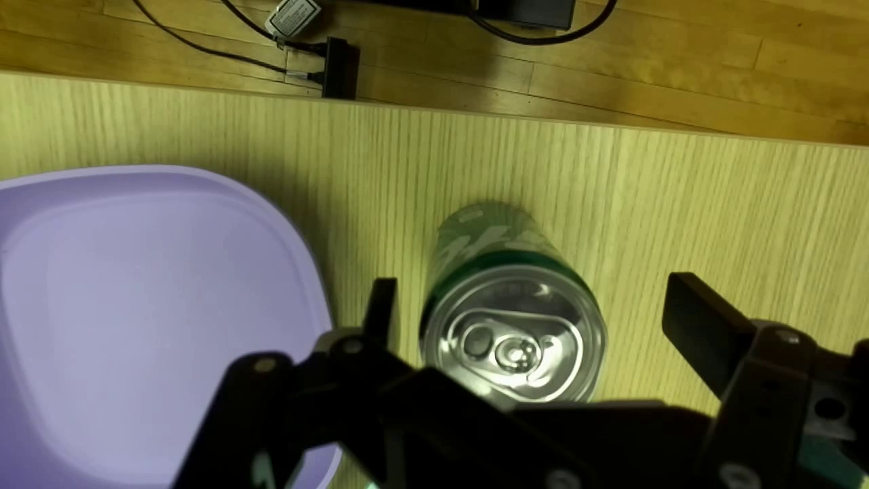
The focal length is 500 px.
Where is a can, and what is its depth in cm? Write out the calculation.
Position in the image: (511, 327)
Opposite edges: (427, 295), (603, 320)
Size in the image = √((603 - 427)² + (320 - 295)²) = 178 px
Real size ≈ 5.3 cm
Distance = focal length × real size / size in the image = 500 × 5.3 / 178 = 14.9 cm
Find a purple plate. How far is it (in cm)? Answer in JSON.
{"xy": [161, 284], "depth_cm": 24.2}
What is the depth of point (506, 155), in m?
0.230
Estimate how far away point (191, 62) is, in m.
0.942
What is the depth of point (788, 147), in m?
0.229
